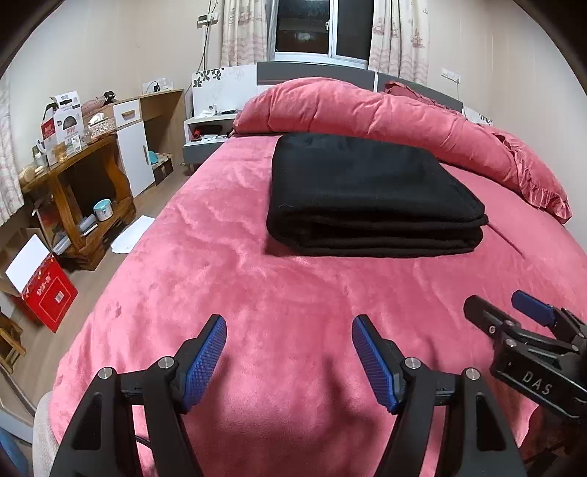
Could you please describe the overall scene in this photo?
The photo shows a bedroom with a large bed covered in pink bedding, with a folded black item lying on it. Black gripper parts with blue tips reach in from the bottom and right edges. A wooden stand and some cabinets are on the left, and a window with patterned curtains is at the back.
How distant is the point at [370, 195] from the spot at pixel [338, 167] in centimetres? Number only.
7.1
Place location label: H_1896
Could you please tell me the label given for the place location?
The place location label is H_1896.
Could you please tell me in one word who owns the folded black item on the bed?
Unknown
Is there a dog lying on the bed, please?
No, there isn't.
